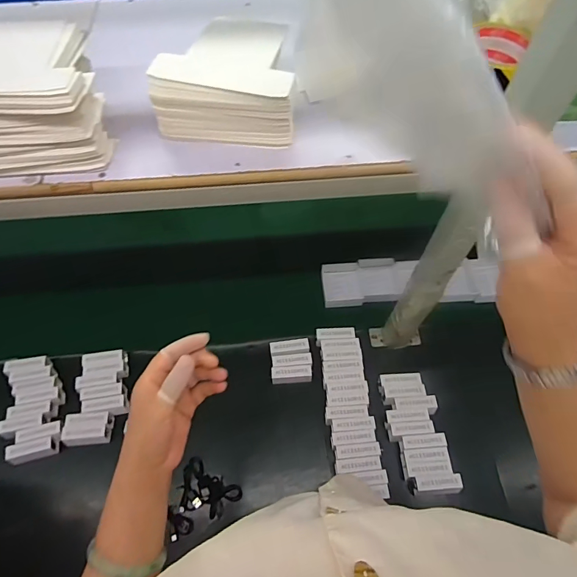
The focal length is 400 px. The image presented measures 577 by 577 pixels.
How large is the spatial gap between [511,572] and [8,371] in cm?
84.1

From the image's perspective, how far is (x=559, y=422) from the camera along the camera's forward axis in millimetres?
334

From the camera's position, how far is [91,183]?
0.42m

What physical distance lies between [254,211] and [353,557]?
0.80 metres

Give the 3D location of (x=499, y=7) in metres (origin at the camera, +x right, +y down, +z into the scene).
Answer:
(0.267, -0.356, 0.502)

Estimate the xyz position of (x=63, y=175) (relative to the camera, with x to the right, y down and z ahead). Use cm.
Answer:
(-24.2, -12.1, 42.6)

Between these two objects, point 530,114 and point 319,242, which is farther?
point 319,242

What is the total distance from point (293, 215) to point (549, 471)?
0.75 m

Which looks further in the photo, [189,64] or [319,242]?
[319,242]

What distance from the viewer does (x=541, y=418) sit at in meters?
0.34

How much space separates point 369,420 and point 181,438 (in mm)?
400

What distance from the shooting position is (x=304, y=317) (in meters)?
1.02

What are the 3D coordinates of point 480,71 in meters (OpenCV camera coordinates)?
(0.090, -0.101, 0.185)

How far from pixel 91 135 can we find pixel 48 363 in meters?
0.55

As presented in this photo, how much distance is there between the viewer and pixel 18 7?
23.06 inches

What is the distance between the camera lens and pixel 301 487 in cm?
66.5

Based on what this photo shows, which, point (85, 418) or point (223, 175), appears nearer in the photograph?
point (223, 175)

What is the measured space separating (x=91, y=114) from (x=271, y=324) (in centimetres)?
69.2

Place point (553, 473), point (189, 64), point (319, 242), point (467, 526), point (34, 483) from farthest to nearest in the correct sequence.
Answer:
1. point (319, 242)
2. point (34, 483)
3. point (189, 64)
4. point (553, 473)
5. point (467, 526)

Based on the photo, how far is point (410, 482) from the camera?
668mm

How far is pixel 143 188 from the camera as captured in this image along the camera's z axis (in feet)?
1.38

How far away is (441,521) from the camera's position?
12.78 inches

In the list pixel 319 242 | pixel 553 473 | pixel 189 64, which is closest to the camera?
pixel 553 473
